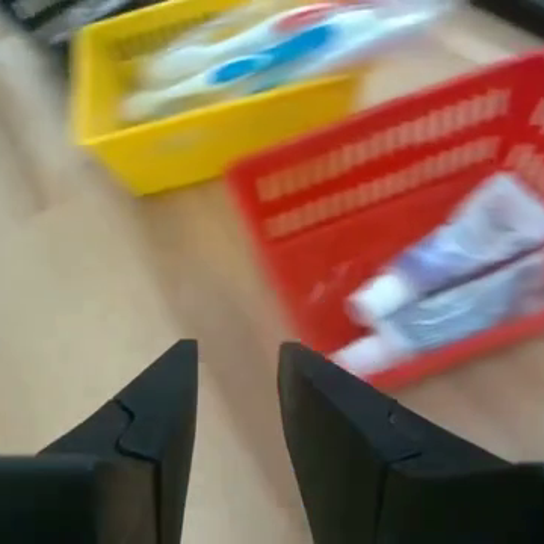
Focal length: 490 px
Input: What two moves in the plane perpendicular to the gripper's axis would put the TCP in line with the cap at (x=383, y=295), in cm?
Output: right by 6.6 centimetres and down by 2.4 centimetres
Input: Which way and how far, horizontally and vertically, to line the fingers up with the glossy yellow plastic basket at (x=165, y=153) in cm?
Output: left by 2.9 centimetres and up by 2.5 centimetres
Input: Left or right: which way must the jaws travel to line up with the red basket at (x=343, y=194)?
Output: right
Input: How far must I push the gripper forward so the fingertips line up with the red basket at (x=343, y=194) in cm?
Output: 14.4 centimetres
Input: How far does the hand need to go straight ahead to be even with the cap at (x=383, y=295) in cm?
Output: 9.3 centimetres
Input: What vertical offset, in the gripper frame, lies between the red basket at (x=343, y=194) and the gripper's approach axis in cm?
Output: up by 0.9 centimetres
